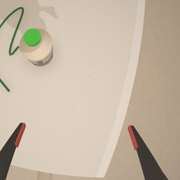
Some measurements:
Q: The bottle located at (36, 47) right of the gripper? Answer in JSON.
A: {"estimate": false}
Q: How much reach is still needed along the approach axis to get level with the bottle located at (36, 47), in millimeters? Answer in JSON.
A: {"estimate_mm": 157}
